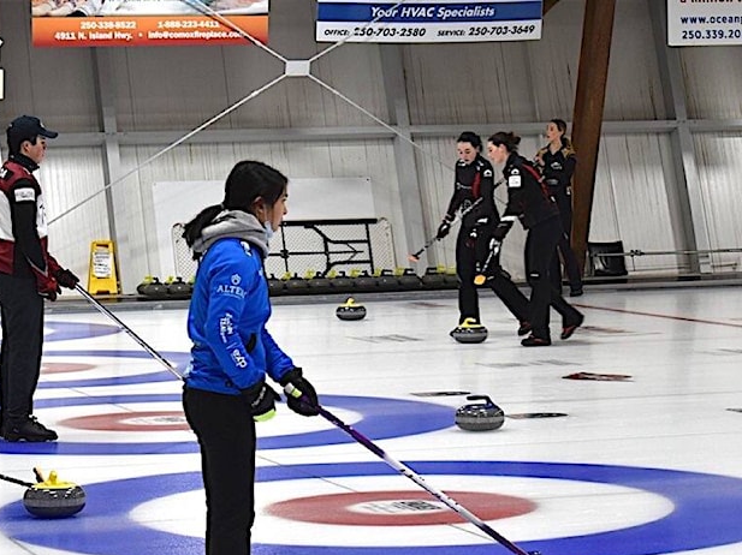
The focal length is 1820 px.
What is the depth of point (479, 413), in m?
10.65
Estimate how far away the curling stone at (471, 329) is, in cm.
1665.6
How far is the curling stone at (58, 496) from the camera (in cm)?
796.5
